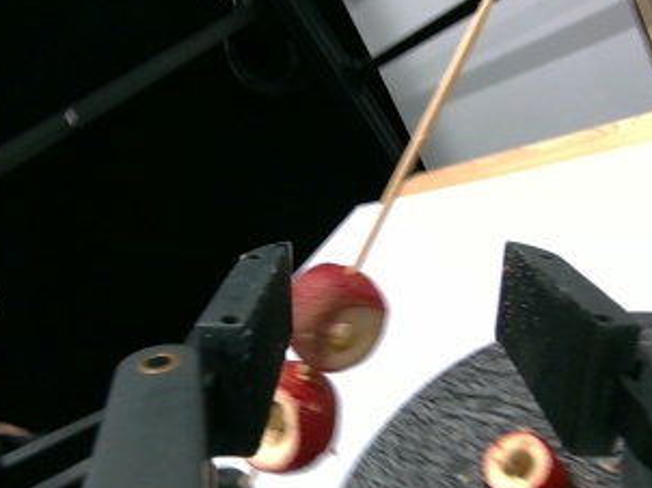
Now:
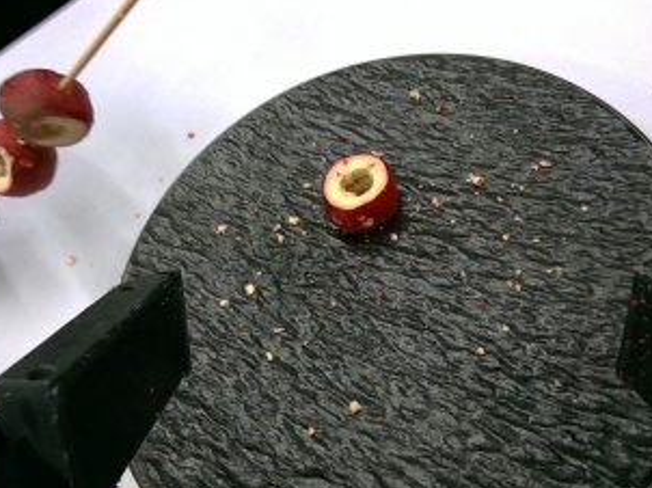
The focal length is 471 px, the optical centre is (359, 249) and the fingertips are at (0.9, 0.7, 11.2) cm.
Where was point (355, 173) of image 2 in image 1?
[513, 455]
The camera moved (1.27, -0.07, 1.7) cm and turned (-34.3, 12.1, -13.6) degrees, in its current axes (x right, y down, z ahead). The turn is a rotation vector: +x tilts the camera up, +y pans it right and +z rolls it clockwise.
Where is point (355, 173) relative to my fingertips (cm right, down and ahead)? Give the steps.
Same point in image 1: (513, 455)
Lens distortion: small
With the camera's turn undone = (513, 455) rotated by (34.3, -12.1, 13.6) degrees = (385, 175)
Parallax in x = 385 - 355 = 30 px
Pixels from centre = 385 - 359 = 26 px
Depth = (focal length * move right - pixels from centre * move ahead) / parallax = (471 * 1.27 - 26 * 1.7) / 30 = (598.17 - 44.2) / 30 = 553.97 / 30 = 18.5 cm
Right of the camera = (x - centre x) * depth / focal length = (355 - 359) * 18.5 / 471 = -0.2 cm
Down from the camera = (y - centre y) * depth / focal length = (173 - 249) * 18.5 / 471 = -3.0 cm
From the fingertips = (right, down, depth) - fingertips = (-0.2, -3.0, 18.5) - (0.9, 0.7, 11.2) = (-1.1, -3.7, 7.3) cm
Between the fingers? no
